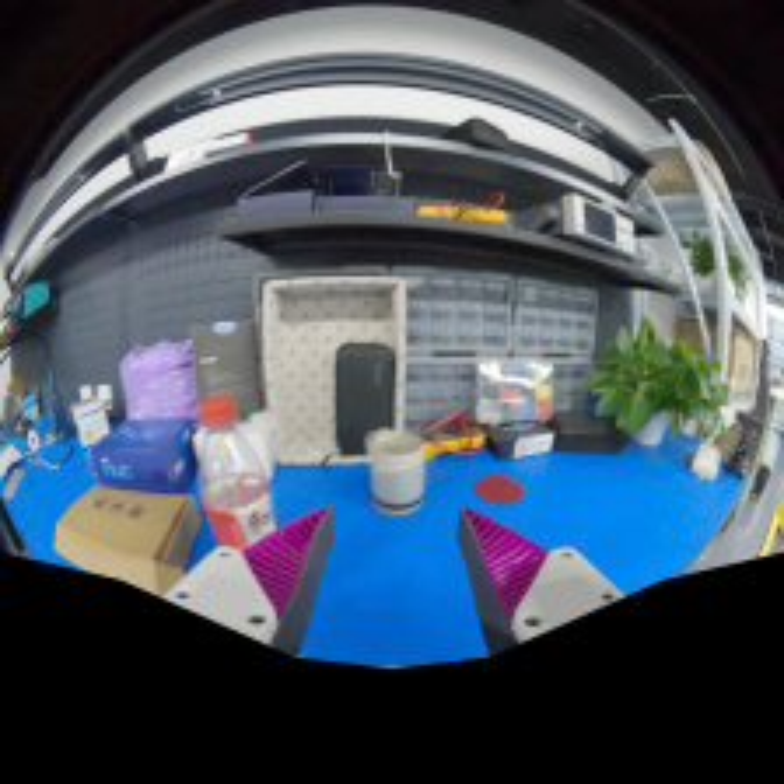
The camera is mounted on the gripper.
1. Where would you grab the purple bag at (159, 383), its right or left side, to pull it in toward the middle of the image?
right
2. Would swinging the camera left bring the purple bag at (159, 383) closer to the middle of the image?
yes
